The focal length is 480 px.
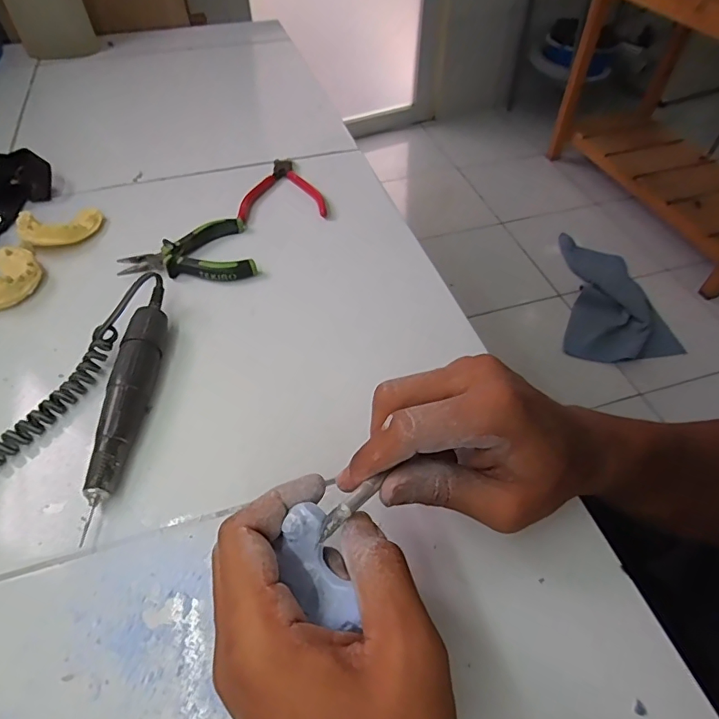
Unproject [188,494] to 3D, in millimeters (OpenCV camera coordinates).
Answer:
(-108, 85, 303)

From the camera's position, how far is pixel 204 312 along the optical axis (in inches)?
15.62

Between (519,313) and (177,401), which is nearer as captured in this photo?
(177,401)

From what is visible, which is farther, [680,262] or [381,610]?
[680,262]

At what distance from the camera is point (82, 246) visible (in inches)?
17.57

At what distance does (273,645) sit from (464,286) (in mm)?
1337

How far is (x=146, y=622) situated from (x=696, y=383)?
1.334 meters

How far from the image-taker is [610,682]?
0.237m

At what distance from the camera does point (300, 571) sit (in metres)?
0.225

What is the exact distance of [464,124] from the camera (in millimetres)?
2094

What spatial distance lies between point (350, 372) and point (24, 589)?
0.769 feet

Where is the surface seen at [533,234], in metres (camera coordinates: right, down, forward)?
(0.610, -0.438, 1.687)

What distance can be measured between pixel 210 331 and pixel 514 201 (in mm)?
1538

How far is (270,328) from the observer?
0.386 metres

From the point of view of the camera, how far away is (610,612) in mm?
257

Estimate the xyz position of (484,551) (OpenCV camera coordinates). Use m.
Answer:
(0.072, 0.111, 0.279)

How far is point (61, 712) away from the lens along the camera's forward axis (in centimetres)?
23.2

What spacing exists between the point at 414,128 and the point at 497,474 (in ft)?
6.849

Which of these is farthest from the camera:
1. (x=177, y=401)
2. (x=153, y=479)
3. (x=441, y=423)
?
(x=177, y=401)

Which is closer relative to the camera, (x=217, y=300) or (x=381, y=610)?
(x=381, y=610)

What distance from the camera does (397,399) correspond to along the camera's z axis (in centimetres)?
24.9

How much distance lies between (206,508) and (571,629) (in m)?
0.216

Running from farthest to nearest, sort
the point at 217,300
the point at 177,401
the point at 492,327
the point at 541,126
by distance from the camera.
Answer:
the point at 541,126 → the point at 492,327 → the point at 217,300 → the point at 177,401
